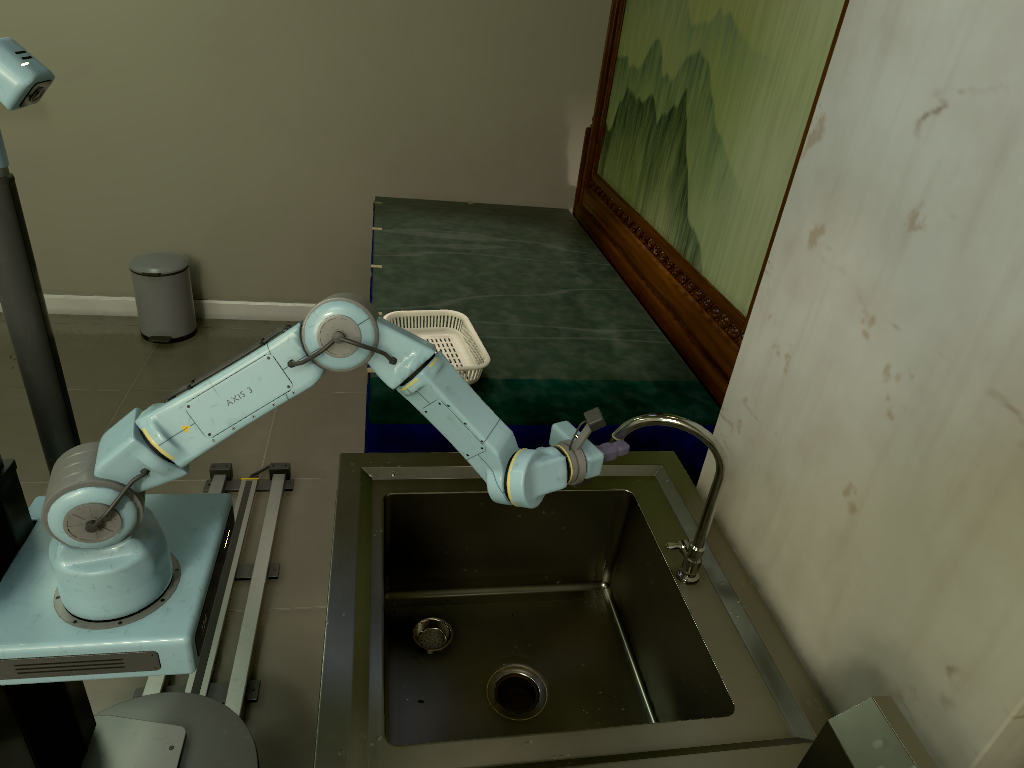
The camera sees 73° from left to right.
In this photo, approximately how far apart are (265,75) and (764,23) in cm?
216.5

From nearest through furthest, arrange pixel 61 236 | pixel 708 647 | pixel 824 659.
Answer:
pixel 824 659 < pixel 708 647 < pixel 61 236

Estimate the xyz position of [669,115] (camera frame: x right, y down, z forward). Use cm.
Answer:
(52.6, -89.7, 229.6)

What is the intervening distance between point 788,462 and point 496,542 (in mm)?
605

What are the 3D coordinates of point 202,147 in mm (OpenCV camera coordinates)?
(-1395, -1066, 3100)

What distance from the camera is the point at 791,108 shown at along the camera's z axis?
1617 mm

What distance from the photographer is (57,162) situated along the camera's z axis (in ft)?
9.96

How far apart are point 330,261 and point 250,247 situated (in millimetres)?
382

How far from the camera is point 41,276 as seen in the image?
129.03 inches

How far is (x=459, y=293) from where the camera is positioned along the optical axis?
225.4 cm

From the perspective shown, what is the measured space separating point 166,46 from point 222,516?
8.343 ft

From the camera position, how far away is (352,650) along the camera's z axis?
0.99m

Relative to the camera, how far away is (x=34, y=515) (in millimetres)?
1134

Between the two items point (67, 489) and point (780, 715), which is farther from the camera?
point (780, 715)

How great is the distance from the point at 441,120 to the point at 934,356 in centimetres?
279.3

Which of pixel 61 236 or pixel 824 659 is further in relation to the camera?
pixel 61 236

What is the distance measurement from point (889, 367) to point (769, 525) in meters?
0.38

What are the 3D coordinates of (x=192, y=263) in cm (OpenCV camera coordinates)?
(-156.1, -58.9, 336.0)

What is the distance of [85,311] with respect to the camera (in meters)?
3.38

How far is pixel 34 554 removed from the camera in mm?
1064

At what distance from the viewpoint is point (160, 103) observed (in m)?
2.98

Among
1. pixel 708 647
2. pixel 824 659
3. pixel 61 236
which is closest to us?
pixel 824 659

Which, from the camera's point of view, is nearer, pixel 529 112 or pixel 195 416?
pixel 195 416
